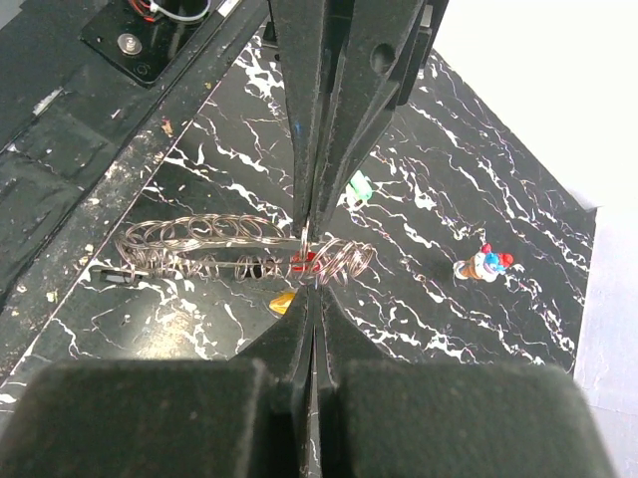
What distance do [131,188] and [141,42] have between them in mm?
140

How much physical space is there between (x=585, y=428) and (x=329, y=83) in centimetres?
14.3

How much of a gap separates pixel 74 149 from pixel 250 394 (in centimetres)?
37.1

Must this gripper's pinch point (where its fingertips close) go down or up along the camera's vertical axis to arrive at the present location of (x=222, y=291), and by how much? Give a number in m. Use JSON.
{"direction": "down", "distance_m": 0.026}

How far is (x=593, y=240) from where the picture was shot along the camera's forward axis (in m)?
0.75

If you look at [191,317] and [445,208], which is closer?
[191,317]

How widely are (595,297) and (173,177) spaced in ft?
2.40

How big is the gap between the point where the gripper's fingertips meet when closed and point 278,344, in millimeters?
62

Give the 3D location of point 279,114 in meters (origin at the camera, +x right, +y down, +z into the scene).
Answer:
(-0.044, -0.143, 0.434)

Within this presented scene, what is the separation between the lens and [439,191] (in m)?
0.55

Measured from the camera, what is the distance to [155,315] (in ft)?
1.11

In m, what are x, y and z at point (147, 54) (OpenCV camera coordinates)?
(-0.163, -0.179, 0.367)

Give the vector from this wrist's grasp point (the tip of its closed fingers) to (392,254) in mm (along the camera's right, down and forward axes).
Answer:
(91, -6, 336)

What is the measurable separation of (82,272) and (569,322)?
28.57 inches

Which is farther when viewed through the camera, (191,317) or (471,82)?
(471,82)

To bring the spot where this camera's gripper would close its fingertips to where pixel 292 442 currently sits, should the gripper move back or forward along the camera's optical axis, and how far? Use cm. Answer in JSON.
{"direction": "back", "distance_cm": 9.4}

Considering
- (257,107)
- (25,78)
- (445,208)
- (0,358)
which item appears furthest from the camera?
(445,208)

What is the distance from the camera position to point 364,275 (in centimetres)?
45.8

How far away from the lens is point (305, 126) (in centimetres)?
14.8

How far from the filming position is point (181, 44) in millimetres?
389

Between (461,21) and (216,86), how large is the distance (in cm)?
39.8

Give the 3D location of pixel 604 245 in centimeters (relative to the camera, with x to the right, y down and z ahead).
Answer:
(54.3, 0.5, 73.7)

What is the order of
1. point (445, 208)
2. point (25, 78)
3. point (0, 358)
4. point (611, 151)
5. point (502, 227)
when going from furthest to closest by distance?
point (611, 151), point (502, 227), point (445, 208), point (25, 78), point (0, 358)

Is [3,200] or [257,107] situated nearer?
[3,200]

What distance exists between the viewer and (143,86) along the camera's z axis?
365 mm

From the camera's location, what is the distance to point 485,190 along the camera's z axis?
600 millimetres

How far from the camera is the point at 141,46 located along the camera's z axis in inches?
14.31
